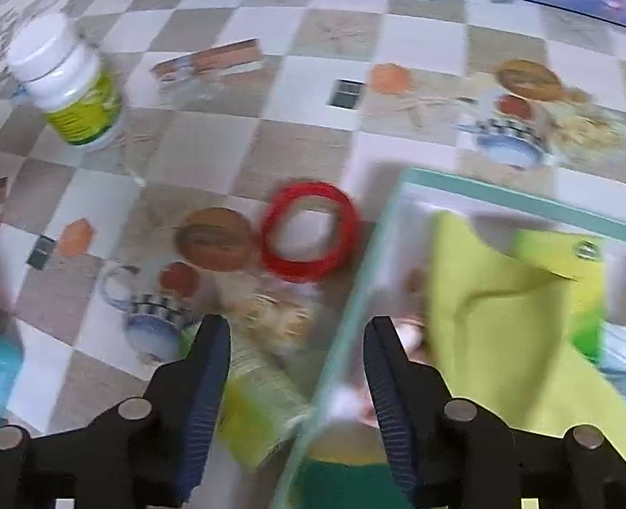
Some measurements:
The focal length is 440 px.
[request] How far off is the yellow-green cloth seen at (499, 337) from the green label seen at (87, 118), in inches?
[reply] I'd say 11 inches.
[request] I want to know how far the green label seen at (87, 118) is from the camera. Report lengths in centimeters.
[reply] 26 centimeters or so.
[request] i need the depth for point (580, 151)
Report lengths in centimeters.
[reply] 25 centimeters.
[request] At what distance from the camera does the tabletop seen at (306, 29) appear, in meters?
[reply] 0.32 meters or so.
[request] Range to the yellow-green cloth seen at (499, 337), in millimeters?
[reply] Approximately 169 millimeters.
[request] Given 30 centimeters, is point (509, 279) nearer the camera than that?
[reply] yes
